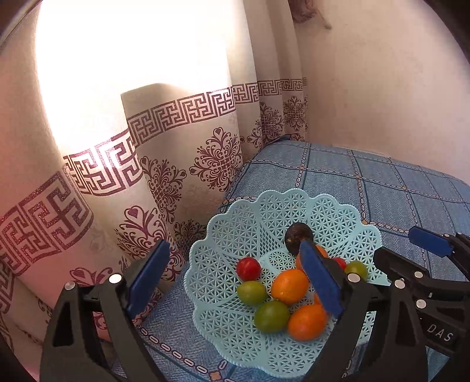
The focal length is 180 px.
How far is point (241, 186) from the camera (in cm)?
35.1
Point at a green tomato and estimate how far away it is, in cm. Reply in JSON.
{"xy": [271, 316], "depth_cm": 13.3}
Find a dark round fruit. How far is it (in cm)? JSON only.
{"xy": [297, 232], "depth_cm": 20.7}
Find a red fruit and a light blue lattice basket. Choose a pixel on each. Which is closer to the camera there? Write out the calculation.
Red fruit: pixel (248, 268), depth ~ 18.9 cm
Light blue lattice basket: pixel (253, 228), depth ~ 23.8 cm
Comparison: 18.9 < 23.8
Closer: red fruit
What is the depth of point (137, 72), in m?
0.212
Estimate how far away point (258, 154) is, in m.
0.443
